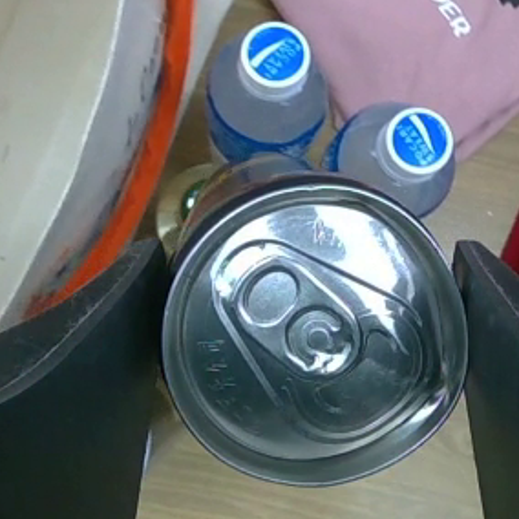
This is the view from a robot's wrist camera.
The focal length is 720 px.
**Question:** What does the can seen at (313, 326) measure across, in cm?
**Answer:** 5.3 centimeters

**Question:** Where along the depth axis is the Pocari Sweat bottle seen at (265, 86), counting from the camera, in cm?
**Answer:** 30.6 centimeters

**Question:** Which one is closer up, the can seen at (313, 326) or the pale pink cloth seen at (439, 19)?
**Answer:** the can

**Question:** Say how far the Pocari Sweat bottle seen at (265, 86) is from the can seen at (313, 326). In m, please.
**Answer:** 0.194 meters

